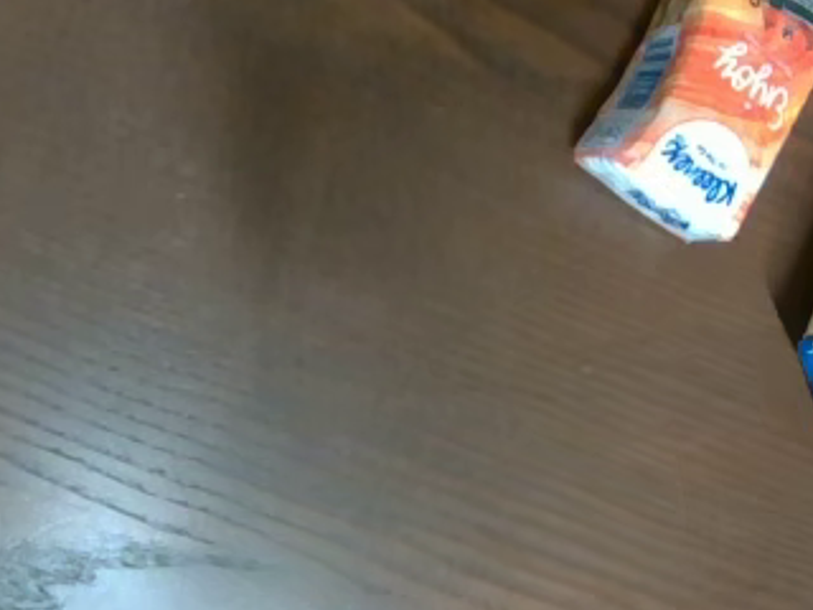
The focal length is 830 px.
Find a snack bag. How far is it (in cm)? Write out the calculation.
Pixel: (682, 146)
Endpoints: (634, 56), (784, 141)
Size in pixels = sqrt((784 - 634)**2 + (141 - 56)**2) = 172 px
Actual size ~ 5.4 cm
Depth = focal length * actual size / size in pixels = 830 * 5.4 / 172 = 26.1 cm
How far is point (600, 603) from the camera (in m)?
0.30
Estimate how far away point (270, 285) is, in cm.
27.0
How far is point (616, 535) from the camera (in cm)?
30.2
